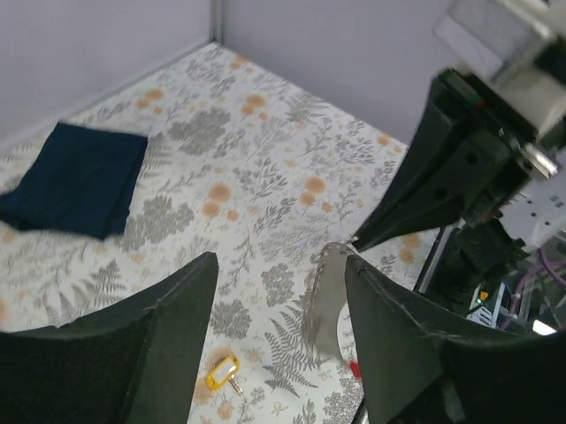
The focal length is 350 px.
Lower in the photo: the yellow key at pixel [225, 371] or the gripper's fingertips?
The yellow key at pixel [225, 371].
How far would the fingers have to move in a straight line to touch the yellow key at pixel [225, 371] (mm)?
355 millimetres.
